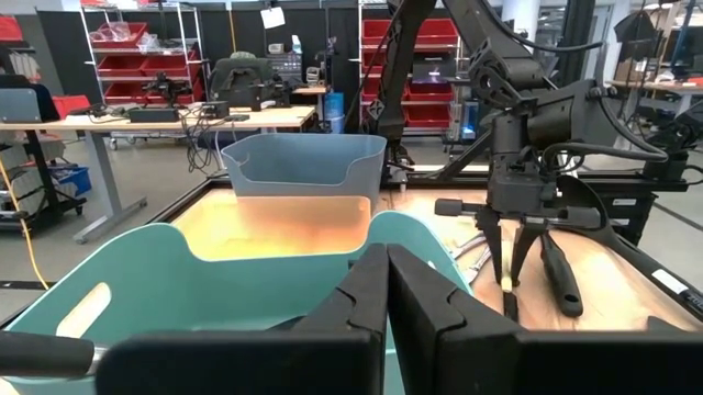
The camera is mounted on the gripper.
The spot at column 341, row 214 from the spot at column 409, row 303, distance (inches)? Answer in JSON. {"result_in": 18.3}
The spot at column 386, row 120 to the spot at column 149, row 189, how far (inches)? Answer in JSON. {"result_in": 121.7}
Relative to the camera, is the spot at column 386, row 120 farther off than the spot at column 341, row 214? Answer in JSON. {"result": true}
